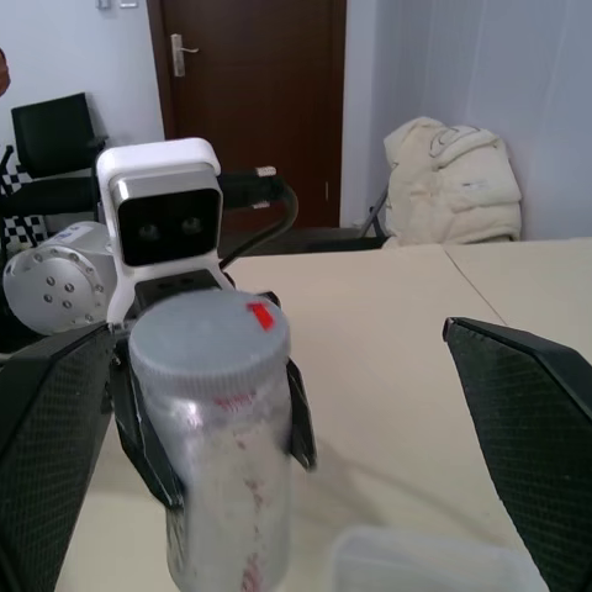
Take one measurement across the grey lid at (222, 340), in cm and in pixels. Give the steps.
Actual span: about 4.5 cm
Edges: (131, 355), (287, 330)
Span in the image = sqrt((287 - 131)^2 + (355 - 330)^2) = 158 px
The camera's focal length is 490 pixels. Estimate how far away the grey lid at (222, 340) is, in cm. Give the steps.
Depth = focal length * actual span / span in the image = 490 * 4.5 / 158 = 14.0 cm
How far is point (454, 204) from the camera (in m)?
1.021
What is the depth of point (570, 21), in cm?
86.4
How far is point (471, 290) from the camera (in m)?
0.607
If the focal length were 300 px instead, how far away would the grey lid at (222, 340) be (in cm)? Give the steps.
Depth = focal length * actual span / span in the image = 300 * 4.5 / 158 = 8.5 cm
